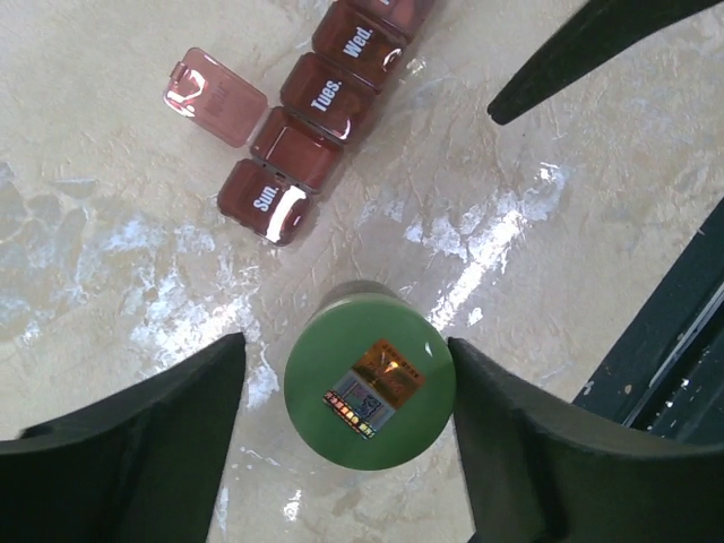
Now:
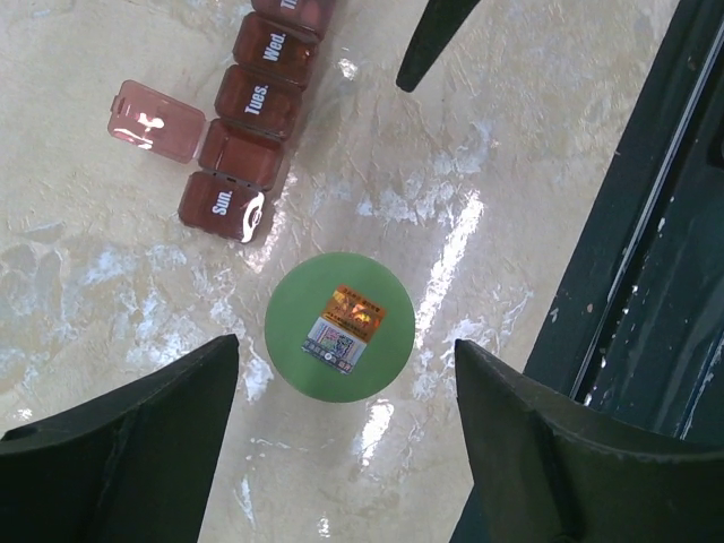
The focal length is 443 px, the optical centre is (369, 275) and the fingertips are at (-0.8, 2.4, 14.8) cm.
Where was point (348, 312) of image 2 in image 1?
[383, 371]
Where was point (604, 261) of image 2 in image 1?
[655, 343]
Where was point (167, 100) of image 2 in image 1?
[231, 76]
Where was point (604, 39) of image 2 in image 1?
[716, 103]
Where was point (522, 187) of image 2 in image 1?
[587, 246]
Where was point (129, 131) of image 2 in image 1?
[184, 102]
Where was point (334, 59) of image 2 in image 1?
[416, 66]
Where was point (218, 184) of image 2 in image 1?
[266, 177]
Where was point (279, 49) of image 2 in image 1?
[363, 45]
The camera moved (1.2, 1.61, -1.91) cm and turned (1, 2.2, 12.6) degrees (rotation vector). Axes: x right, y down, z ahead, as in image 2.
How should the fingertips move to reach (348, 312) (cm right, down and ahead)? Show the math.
In image 1: (383, 371)
Lens distortion: small
With the camera's turn undone = (383, 371) rotated by (-1, -2.2, -12.6) degrees = (388, 375)
Shift in y = 375 − 312 = 63 px
Pixels from centre = 375 − 275 = 100 px
Depth = (focal length × move down − pixels from centre × move ahead) / shift = (443 × 1.61 − 100 × (-1.91)) / 63 = (713.23 − (-191)) / 63 = 904.23 / 63 = 14.4 cm
Right of the camera = (x − centre x) × depth / focal length = (348 − 369) × 14.4 / 443 = -0.7 cm
Down from the camera = (y − centre y) × depth / focal length = (312 − 275) × 14.4 / 443 = 1.2 cm
From the fingertips = (right, down, depth) − fingertips = (-0.7, 1.2, 14.4) − (-0.8, 2.4, 14.8) = (0.1, -1.2, -0.4) cm
Between the fingers? maybe
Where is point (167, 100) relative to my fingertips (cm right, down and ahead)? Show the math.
In image 1: (231, 76)
Lens distortion: small
With the camera's turn undone = (231, 76) rotated by (-1, -2.2, -12.6) degrees = (173, 119)
Shift in y = 119 − 100 = 19 px
Pixels from centre = 119 − 275 = -156 px
Depth = (focal length × move down − pixels from centre × move ahead) / shift = (443 × 1.61 − (-156) × (-1.91)) / 19 = (713.23 − 297.96) / 19 = 415.27 / 19 = 21.9 cm
Right of the camera = (x − centre x) × depth / focal length = (167 − 369) × 21.9 / 443 = -10.0 cm
Down from the camera = (y − centre y) × depth / focal length = (100 − 275) × 21.9 / 443 = -8.7 cm
From the fingertips = (right, down, depth) − fingertips = (-10.0, -8.7, 21.9) − (-0.8, 2.4, 14.8) = (-9.2, -11.1, 7.1) cm
Between the fingers? no
